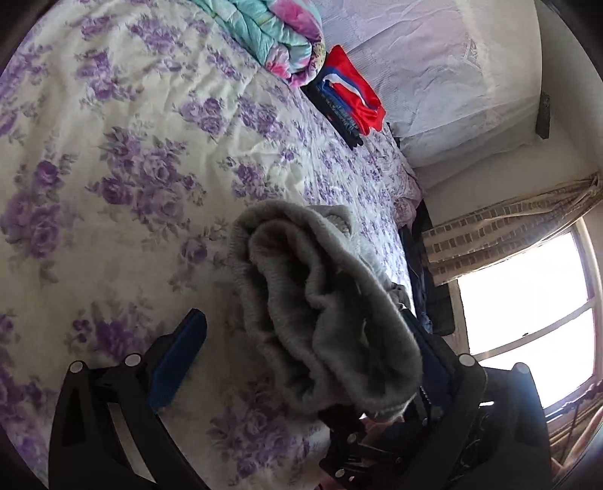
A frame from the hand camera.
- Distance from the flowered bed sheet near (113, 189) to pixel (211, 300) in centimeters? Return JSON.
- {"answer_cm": 8.5}
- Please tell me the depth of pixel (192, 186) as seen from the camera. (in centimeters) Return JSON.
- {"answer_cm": 13.9}
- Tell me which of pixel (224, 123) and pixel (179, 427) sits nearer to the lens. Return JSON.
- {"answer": "pixel (179, 427)"}
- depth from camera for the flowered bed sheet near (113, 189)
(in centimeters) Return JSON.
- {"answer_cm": 8.8}
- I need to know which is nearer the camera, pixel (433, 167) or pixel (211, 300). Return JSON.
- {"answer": "pixel (211, 300)"}
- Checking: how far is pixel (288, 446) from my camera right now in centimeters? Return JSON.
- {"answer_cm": 12.3}
